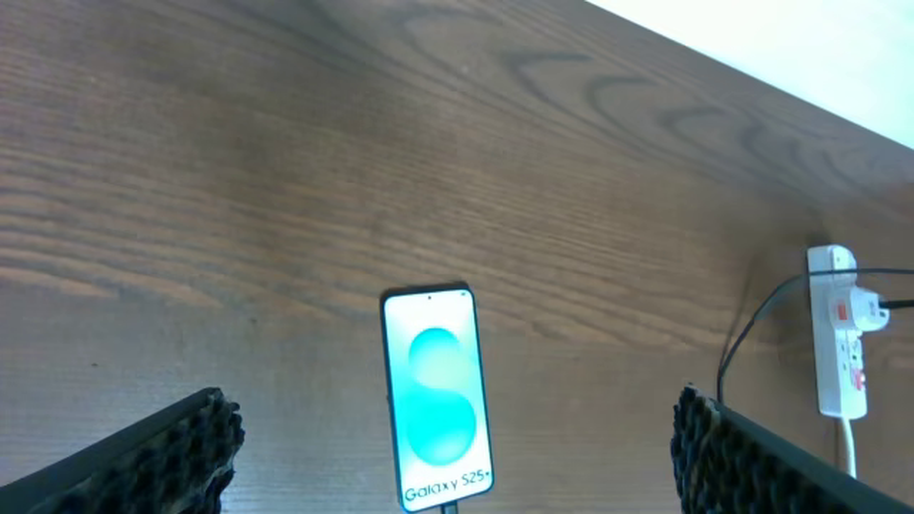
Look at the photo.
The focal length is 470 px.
To line the gripper up with the phone at pixel (433,356), it needs to move 0.020 m left.
Counting only the direction the gripper points, the phone at pixel (433,356) is ahead of the jaw tips by 0.212 m.
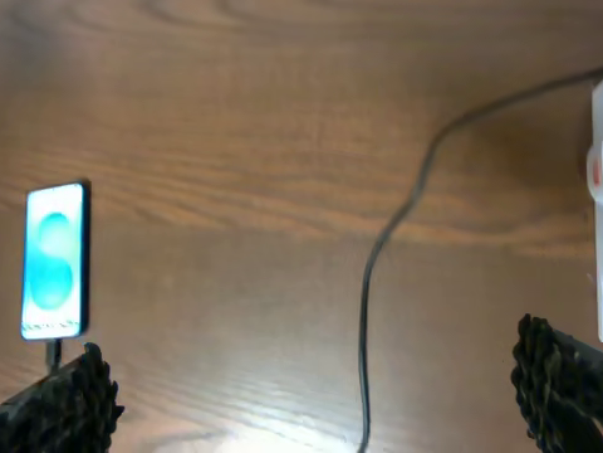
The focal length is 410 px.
To line the gripper up with the phone at pixel (55,313), it needs to move 0.243 m left.
Counting only the direction the gripper points, the phone at pixel (55,313) is ahead of the jaw tips by 0.255 m.
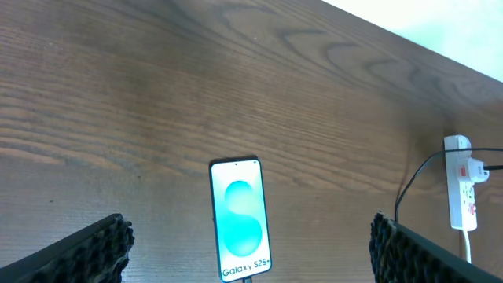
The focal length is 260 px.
To line the gripper up with the phone at pixel (238,197), it needs to move 0.020 m left.
Counting only the direction the gripper points, the phone at pixel (238,197) is ahead of the jaw tips by 0.211 m.
